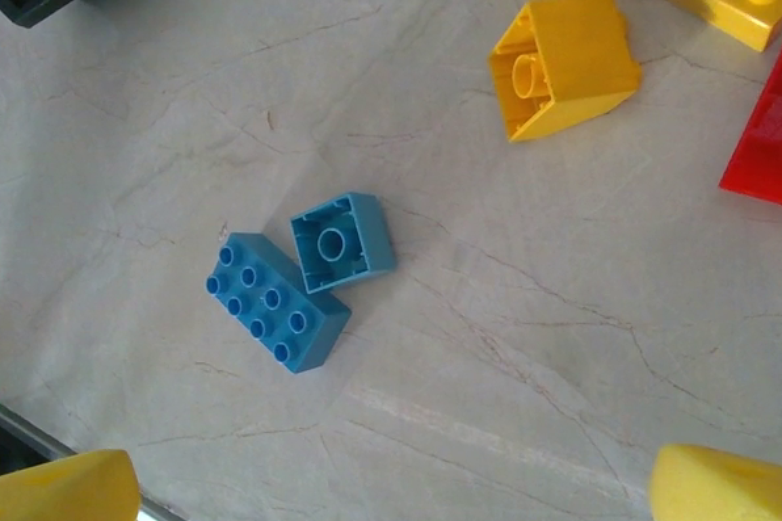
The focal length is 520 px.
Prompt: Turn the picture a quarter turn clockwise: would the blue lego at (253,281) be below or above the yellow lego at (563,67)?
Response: above

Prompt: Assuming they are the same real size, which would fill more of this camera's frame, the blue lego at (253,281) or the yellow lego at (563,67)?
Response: the yellow lego

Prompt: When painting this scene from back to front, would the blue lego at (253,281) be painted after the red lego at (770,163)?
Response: no

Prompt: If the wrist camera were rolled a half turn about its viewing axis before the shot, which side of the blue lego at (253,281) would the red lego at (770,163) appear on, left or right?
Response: left

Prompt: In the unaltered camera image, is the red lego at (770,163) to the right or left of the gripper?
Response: right

